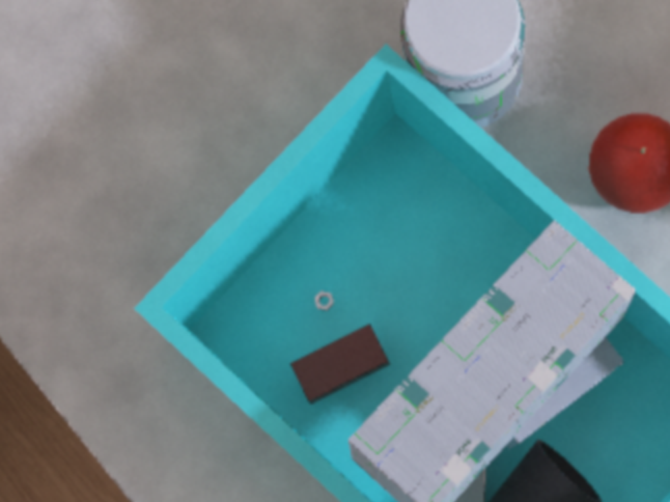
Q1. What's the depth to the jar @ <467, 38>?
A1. Approximately 1.26 m.

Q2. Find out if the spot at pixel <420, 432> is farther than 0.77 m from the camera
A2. Yes.

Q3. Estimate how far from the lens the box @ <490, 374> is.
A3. Approximately 1.20 m.

